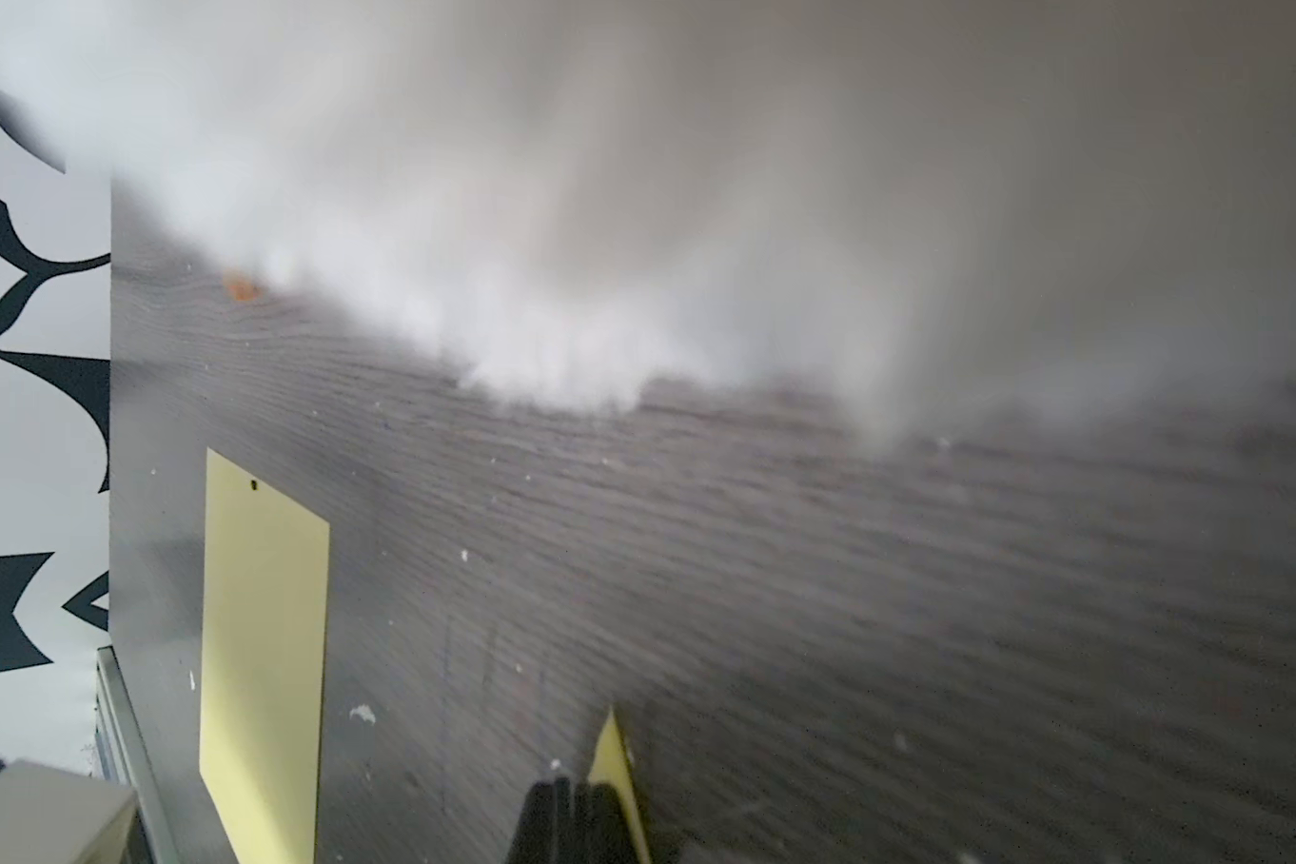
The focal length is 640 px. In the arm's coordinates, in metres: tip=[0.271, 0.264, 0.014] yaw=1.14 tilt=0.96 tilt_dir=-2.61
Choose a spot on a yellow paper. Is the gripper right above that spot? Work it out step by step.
Yellow paper: pixel (266, 538)
Spot straight below the gripper: (611, 806)
Offset right in the picture ≈ -0.171 m
Offset up in the picture ≈ 0.024 m
Picture right, in the arm's axes = (cos(yaw), sin(yaw)) = (cos(1.14), sin(1.14)) = (0.418, 0.909)
Picture up, in the arm's axes = (-sin(yaw), cos(yaw)) = (-0.909, 0.418)
Move = offset right × picture right + offset up × picture up = -0.171 × (0.418, 0.909) + 0.024 × (-0.909, 0.418) = (-0.093, -0.145) m
New position = tip + move = (0.271, 0.264) + (-0.093, -0.145) = (0.178, 0.119) m
Distance to move = √((-0.093)² + (-0.145)²) = 0.172 m
Lined up (within 0.02 m)? 0.172 ≥ 0.02, so no
